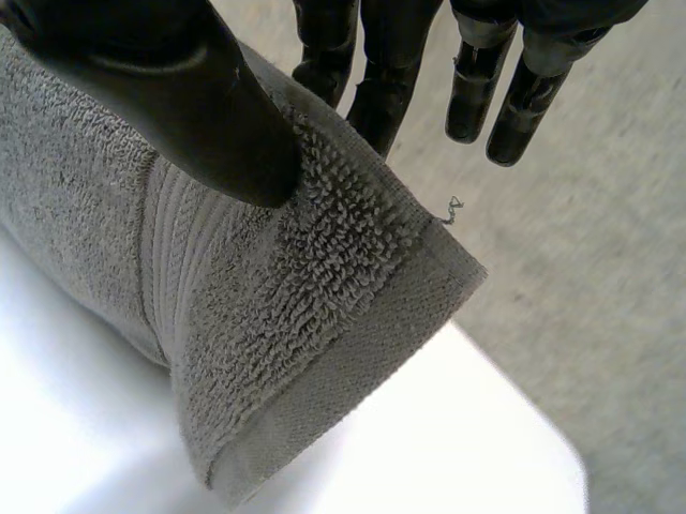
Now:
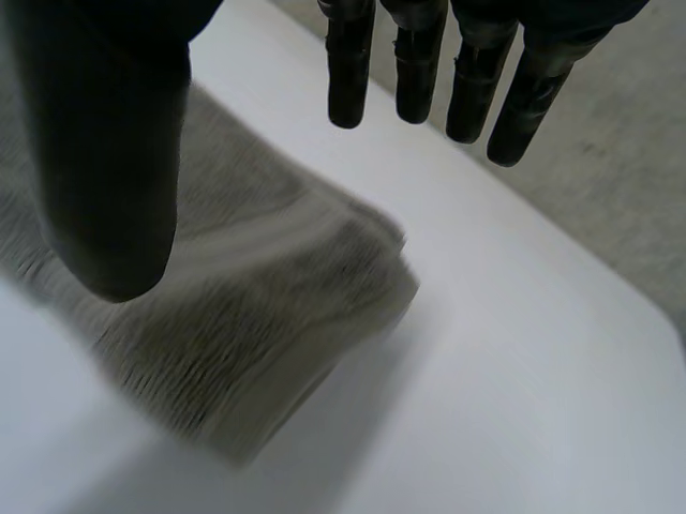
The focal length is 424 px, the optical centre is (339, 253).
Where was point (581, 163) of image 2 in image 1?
[512, 309]
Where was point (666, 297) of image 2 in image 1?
[579, 436]
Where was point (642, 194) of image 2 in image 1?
[560, 343]
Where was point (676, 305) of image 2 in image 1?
[587, 445]
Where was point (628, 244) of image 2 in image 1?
[549, 385]
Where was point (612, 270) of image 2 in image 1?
[535, 405]
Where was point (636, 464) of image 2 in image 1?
out of view
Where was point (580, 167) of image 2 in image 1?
[511, 312]
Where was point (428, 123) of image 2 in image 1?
hidden
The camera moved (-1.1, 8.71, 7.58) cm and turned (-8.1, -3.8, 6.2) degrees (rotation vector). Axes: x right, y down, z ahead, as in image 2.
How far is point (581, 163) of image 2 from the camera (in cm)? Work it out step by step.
Match in image 1: (512, 309)
Lens distortion: small
Corrected for the turn = (512, 309) rotated by (8.1, 3.8, -6.2) degrees = (547, 229)
Disparity in y = 229 − 163 = 66 px
Pixels from centre = 229 − 253 = -24 px
Depth = (focal length × move down − pixels from centre × move ahead) ÷ disparity = (424 × 8.71 − (-24) × 7.58) ÷ 66 = (3693.04 − (-181.92)) ÷ 66 = 3874.96 ÷ 66 = 58.7 cm
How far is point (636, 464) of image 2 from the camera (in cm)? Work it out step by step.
Match in image 1: out of view, so can't triangulate
Estimated depth ≈ 31.4 cm
